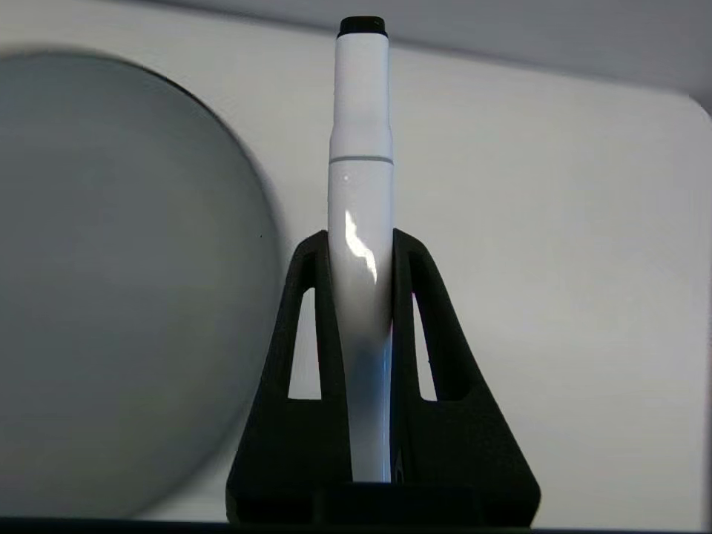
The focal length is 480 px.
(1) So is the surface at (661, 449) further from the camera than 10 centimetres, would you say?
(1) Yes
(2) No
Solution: 1
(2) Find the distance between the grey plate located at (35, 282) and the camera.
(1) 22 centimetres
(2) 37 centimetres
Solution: 1
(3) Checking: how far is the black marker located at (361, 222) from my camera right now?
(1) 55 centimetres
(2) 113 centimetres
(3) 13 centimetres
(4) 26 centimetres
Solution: 3
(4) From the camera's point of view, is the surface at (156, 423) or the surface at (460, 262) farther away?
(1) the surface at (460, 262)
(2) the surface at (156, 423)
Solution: 1
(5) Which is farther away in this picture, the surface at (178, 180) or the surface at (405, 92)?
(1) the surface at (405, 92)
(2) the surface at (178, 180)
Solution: 1
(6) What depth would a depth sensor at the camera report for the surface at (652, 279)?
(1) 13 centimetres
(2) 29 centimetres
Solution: 2
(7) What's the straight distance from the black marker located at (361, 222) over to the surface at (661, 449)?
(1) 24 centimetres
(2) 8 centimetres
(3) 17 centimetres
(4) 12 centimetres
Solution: 1
